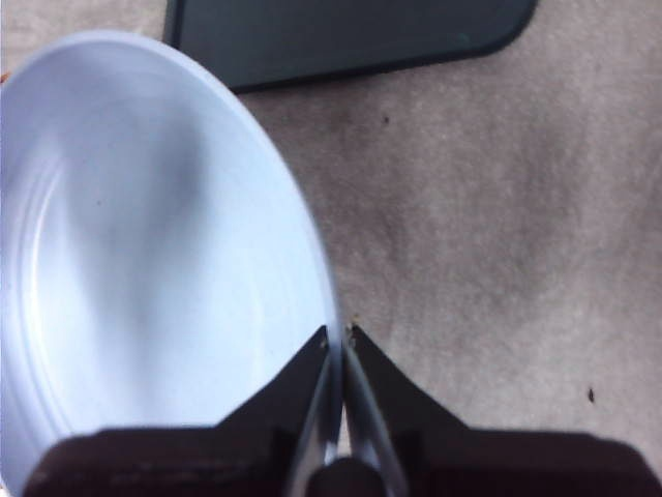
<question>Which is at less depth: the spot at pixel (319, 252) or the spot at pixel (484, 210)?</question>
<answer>the spot at pixel (319, 252)</answer>
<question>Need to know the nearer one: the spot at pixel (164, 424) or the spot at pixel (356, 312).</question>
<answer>the spot at pixel (164, 424)</answer>
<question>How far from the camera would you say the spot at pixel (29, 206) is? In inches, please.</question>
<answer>roughly 8.0 in</answer>
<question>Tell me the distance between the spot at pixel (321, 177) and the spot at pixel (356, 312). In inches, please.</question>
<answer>roughly 3.3 in</answer>
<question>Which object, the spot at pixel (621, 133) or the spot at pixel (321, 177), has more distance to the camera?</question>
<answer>the spot at pixel (321, 177)</answer>
